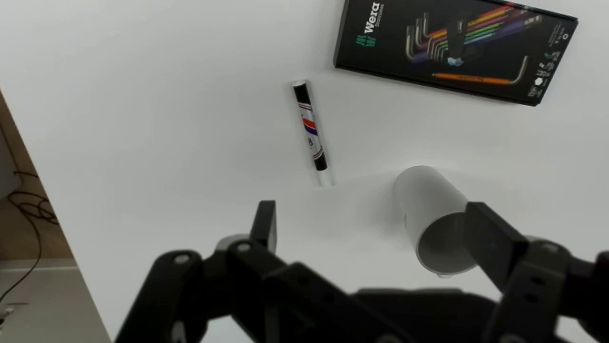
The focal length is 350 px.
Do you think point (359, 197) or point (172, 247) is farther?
point (172, 247)

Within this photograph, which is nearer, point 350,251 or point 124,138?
point 124,138

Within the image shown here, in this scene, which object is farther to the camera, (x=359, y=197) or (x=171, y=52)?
(x=359, y=197)

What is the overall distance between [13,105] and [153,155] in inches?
6.81

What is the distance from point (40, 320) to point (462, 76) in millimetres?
1400

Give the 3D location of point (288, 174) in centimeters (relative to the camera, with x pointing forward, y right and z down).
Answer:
(47.8, -2.4, 0.1)

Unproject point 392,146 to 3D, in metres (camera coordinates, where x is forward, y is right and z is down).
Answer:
(0.462, 0.114, -0.036)

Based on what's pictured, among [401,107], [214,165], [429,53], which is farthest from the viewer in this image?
[214,165]

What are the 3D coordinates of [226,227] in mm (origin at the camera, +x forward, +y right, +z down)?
(515, -117, 81)

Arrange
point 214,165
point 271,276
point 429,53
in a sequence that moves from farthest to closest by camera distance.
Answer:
point 214,165, point 429,53, point 271,276

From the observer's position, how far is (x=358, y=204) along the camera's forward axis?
0.501 meters

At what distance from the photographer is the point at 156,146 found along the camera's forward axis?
1.501 ft

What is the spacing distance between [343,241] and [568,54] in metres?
0.372

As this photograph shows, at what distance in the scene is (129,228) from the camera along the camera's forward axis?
0.514 m

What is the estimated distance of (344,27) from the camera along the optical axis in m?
0.370

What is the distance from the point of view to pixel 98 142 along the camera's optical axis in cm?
45.4

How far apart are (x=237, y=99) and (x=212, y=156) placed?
0.284 ft

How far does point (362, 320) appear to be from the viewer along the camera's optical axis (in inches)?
2.95

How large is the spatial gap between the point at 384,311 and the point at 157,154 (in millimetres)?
436

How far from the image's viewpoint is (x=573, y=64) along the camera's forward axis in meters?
0.420

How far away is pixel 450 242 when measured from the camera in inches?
16.65

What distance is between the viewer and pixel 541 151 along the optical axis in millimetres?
468

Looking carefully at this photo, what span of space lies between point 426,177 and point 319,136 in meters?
0.146
